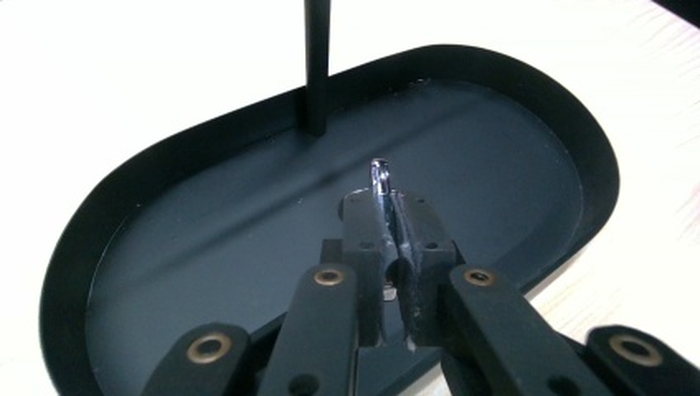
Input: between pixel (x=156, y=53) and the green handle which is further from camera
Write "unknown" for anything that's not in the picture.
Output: unknown
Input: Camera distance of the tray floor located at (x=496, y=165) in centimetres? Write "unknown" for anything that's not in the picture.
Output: 22.7 centimetres
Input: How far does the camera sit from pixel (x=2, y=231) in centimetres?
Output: 17.3 centimetres
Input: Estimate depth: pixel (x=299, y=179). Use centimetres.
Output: 20.6 centimetres
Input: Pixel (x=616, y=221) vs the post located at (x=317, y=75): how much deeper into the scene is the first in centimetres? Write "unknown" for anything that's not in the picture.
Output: 3.0 centimetres
